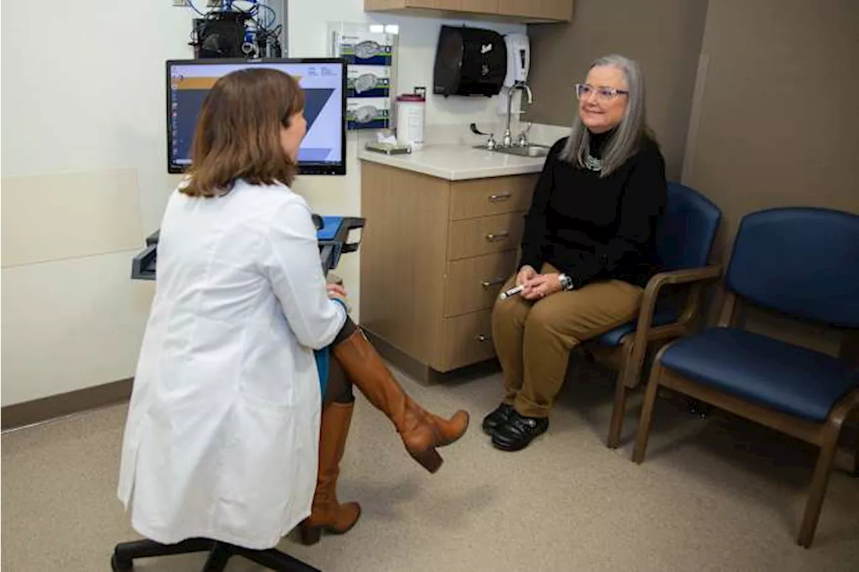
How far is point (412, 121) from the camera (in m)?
3.002
